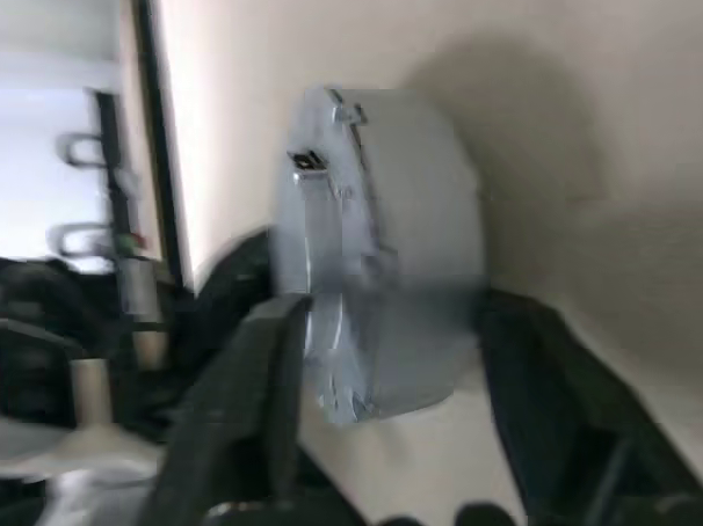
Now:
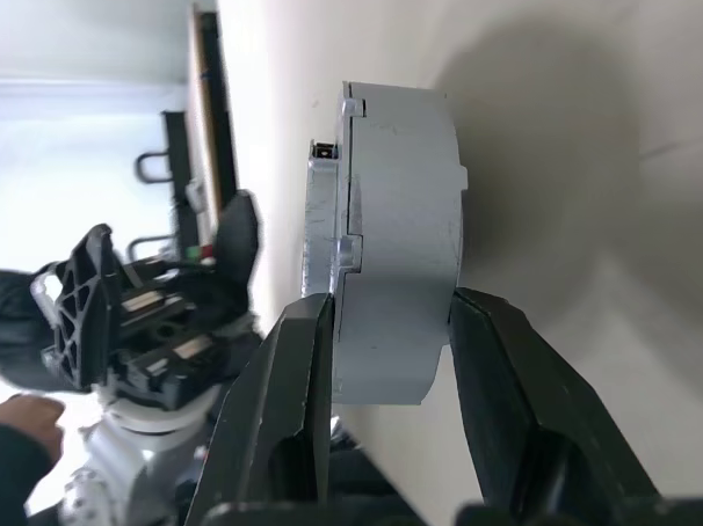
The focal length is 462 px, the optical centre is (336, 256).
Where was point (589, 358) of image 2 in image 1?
hidden
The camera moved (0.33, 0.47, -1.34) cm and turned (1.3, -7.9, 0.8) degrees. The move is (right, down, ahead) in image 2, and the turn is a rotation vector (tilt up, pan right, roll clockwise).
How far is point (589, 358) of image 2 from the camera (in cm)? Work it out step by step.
Same point in image 1: hidden, so can't triangulate
Depth by eye ≈ 10.2 cm
